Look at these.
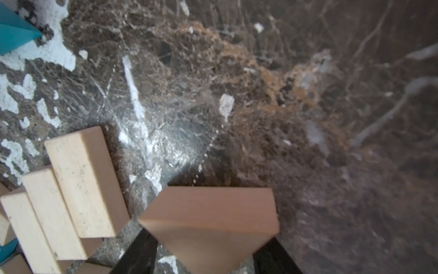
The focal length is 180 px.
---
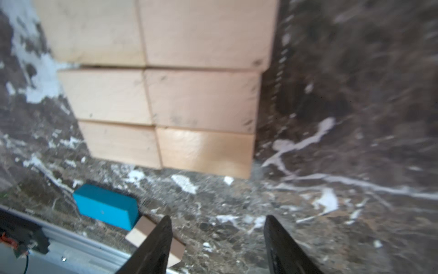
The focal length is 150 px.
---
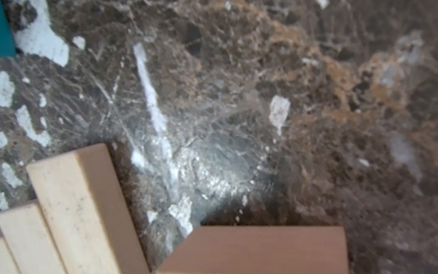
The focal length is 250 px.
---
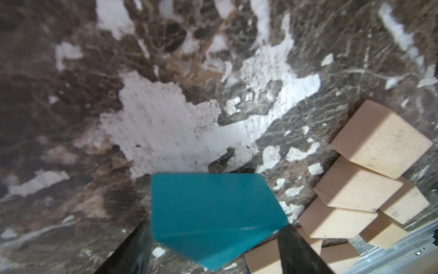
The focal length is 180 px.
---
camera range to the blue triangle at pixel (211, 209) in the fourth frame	3.0 inches
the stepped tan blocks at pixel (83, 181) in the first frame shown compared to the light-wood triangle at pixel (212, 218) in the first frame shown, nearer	The light-wood triangle
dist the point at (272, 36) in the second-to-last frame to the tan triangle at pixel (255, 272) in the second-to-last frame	2.7 inches
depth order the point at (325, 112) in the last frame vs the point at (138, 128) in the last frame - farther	The point at (325, 112) in the last frame
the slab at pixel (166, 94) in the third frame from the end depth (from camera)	3.3 inches
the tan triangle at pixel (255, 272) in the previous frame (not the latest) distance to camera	2.7 inches
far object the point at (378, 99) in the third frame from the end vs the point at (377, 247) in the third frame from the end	The point at (377, 247) in the third frame from the end
